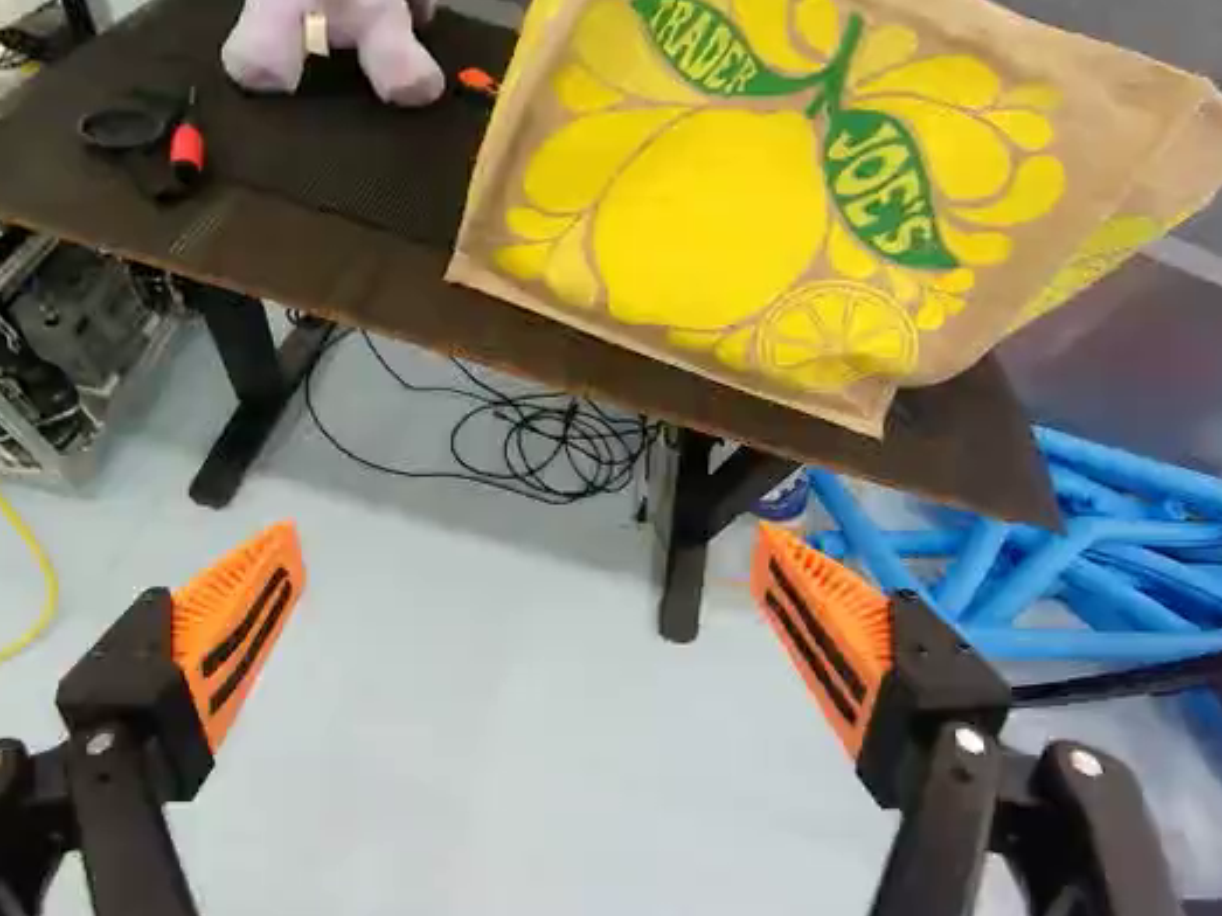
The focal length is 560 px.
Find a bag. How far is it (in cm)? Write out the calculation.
Position in the image: (790, 167)
Edges: (521, 39), (1100, 272)
Apparent size = sqrt((1100 - 521)^2 + (272 - 39)^2) = 624 px
Actual size ≈ 45.4 cm
Depth = focal length * actual size / apparent size = 560 * 45.4 / 624 = 40.7 cm
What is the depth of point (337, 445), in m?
1.118
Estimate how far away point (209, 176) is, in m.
0.539
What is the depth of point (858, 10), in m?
0.363
